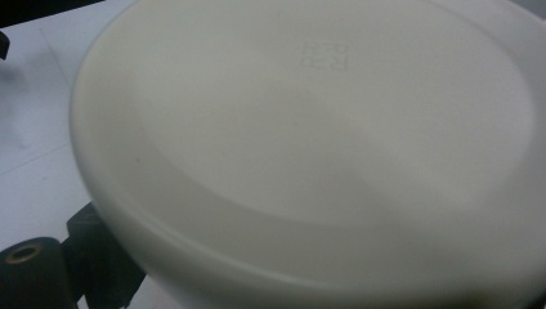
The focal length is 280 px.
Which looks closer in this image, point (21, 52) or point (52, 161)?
point (52, 161)

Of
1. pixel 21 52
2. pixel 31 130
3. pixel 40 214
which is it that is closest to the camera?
pixel 40 214

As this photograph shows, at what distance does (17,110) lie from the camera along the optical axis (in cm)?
25.6

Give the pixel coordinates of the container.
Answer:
(309, 142)

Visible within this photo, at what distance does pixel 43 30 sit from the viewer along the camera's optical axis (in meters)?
0.338

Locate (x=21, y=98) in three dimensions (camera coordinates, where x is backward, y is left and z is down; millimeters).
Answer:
(-266, 240, -53)

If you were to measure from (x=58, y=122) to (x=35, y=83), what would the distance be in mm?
77

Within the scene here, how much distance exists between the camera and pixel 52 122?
244 mm

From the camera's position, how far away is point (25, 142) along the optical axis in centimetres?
23.1

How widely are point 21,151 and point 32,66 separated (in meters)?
0.129

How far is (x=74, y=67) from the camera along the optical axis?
29.4 centimetres

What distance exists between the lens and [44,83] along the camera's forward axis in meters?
0.280

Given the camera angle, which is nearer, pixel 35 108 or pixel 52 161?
pixel 52 161

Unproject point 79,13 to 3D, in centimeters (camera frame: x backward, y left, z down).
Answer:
(-35.7, 24.8, -18.1)

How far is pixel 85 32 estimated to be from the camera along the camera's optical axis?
1.087 feet

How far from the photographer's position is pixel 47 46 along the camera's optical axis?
31.8 centimetres

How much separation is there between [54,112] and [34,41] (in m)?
0.143

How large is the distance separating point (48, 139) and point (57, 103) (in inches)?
1.89
